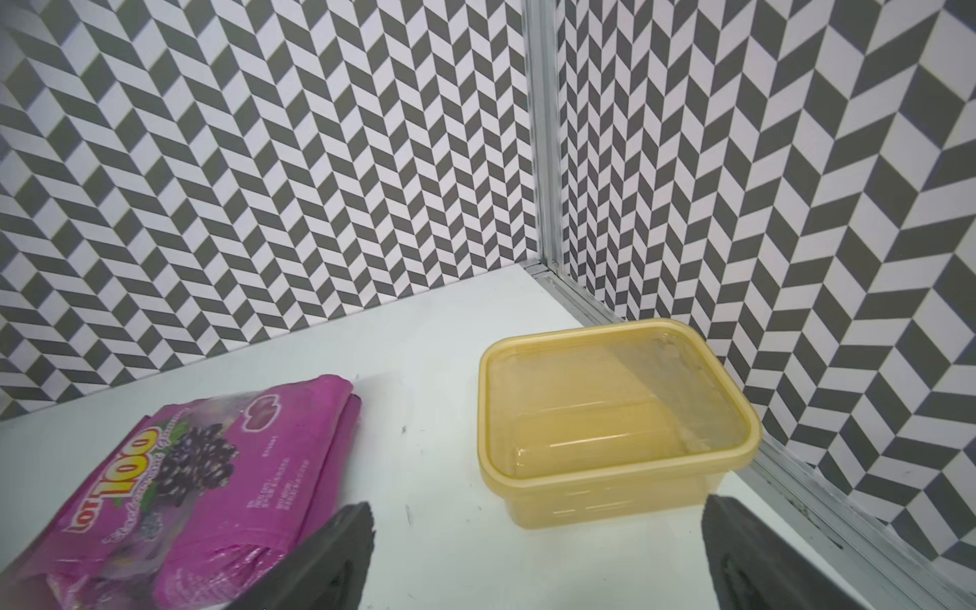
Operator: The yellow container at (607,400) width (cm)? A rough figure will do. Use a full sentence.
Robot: The physical width of the yellow container at (607,400) comes out to 17 cm.
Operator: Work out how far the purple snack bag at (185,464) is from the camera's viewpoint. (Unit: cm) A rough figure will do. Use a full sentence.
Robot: The camera sees the purple snack bag at (185,464) at a depth of 23 cm.
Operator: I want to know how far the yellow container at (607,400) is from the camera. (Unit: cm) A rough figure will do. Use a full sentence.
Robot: The yellow container at (607,400) has a depth from the camera of 31 cm.
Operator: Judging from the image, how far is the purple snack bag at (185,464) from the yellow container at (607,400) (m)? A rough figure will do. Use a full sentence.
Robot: The segment joining the purple snack bag at (185,464) and the yellow container at (607,400) has a length of 0.32 m.
